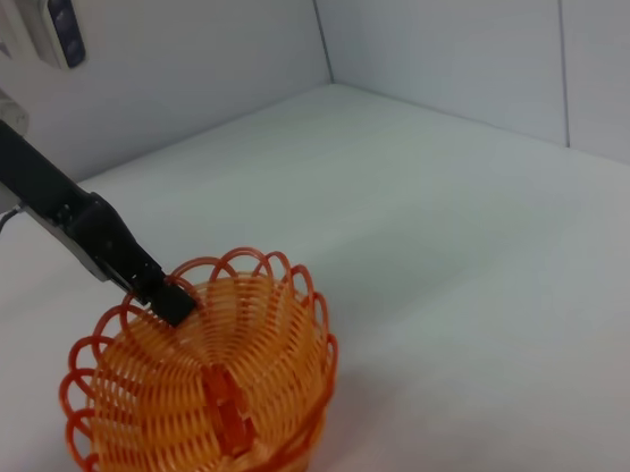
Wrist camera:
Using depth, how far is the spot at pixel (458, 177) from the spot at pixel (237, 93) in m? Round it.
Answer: approx. 0.36 m
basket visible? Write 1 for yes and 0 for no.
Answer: 1
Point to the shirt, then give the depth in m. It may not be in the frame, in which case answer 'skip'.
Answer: skip
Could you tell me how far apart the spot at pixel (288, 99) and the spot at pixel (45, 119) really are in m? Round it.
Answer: approx. 0.28 m
